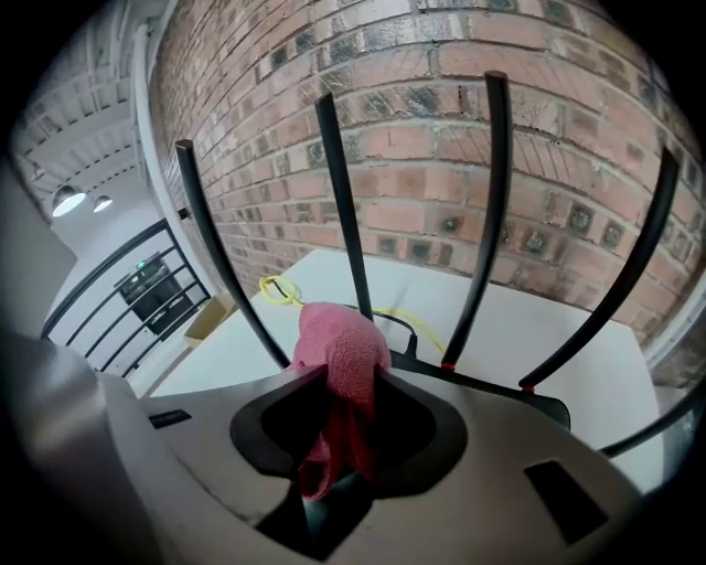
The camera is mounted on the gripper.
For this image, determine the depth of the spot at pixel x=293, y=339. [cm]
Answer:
21.9 cm
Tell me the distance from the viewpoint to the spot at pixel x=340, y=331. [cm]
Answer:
10.6 cm
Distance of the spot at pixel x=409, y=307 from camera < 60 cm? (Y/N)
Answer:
Y
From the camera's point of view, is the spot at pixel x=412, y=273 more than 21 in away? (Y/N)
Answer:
N
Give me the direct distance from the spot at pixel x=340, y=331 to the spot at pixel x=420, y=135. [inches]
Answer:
11.1 in
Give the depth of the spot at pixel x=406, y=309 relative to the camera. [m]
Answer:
0.239 m
